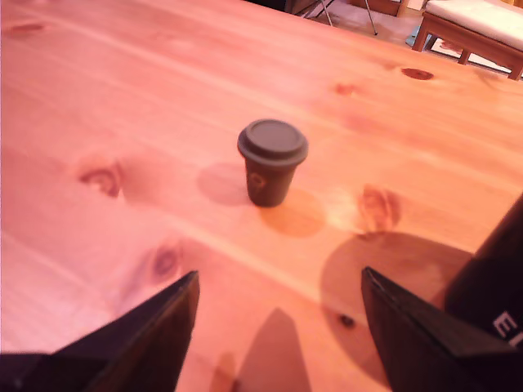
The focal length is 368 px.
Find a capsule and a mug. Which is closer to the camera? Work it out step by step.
Capsule: pixel (272, 161), depth ≈ 18.0 cm
Mug: pixel (491, 286), depth ≈ 14.1 cm
Comparison: 14.1 < 18.0
Closer: mug
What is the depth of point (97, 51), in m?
0.32
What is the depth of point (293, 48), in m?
0.36
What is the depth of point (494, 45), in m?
1.17
